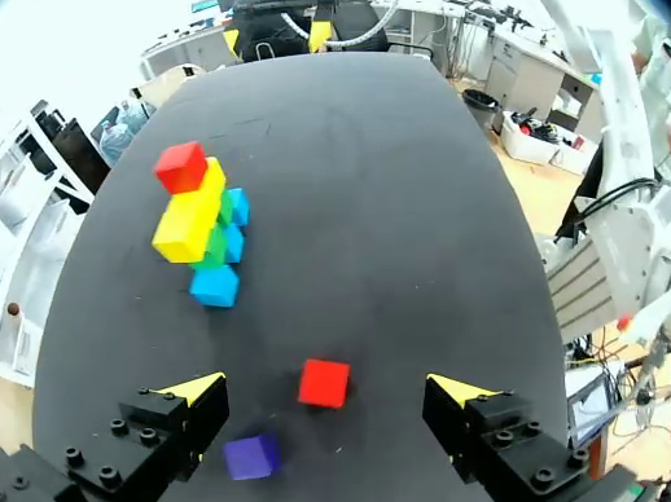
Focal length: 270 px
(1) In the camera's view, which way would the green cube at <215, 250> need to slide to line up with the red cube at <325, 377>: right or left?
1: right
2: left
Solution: 1
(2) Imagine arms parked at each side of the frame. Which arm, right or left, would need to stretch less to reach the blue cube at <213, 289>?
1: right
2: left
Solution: 2
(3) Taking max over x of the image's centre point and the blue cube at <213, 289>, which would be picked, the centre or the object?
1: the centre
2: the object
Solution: 1
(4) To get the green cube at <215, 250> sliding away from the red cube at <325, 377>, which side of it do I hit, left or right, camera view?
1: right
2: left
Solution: 1
